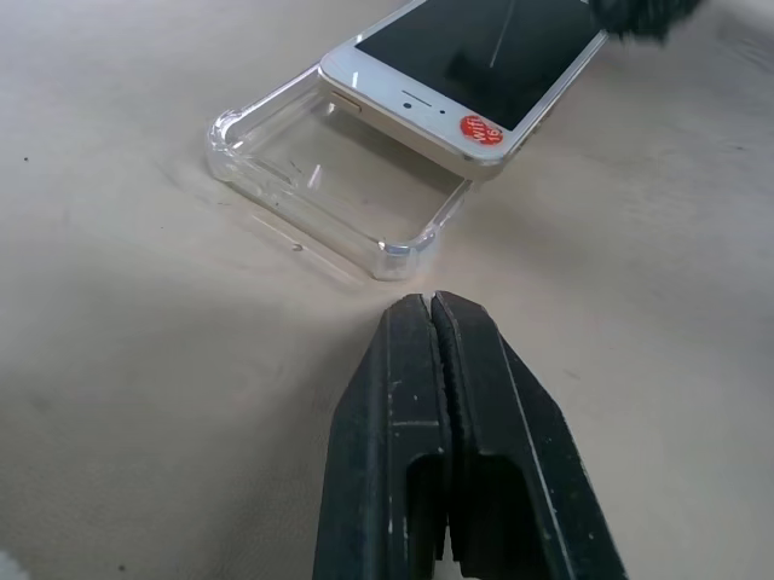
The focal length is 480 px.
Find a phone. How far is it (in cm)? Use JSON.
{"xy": [455, 77], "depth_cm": 12.3}
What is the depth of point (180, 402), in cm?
8.4
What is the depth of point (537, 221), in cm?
12.3
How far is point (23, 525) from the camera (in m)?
0.070
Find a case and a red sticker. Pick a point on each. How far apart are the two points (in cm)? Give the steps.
Case: at (353, 187), depth: about 11.8 cm
Red sticker: at (474, 127), depth: about 11.4 cm
Difference in the image plane: about 3.2 cm
Depth difference = 11.8 - 11.4 = 0.4 cm
Straight-line distance = sqrt(difference in the image plane^2 + depth difference^2) = sqrt(3.2^2 + 0.4^2) = 3.2 cm
